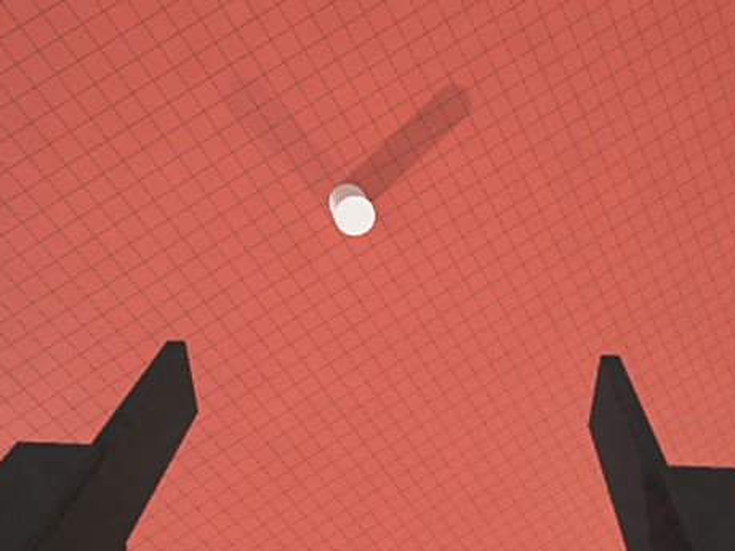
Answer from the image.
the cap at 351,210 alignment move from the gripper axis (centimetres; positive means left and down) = [2.6, -0.1]
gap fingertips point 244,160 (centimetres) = 16.0
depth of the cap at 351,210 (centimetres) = 26.0
